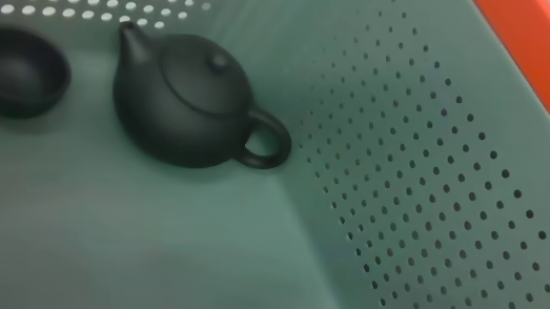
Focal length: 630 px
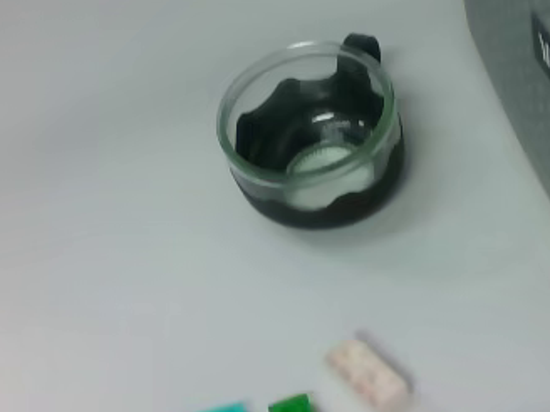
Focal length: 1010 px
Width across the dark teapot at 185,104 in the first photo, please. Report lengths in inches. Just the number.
3.6
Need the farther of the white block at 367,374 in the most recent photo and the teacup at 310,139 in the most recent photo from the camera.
teacup
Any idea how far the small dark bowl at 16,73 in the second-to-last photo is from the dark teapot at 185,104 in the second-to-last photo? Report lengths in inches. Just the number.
3.3
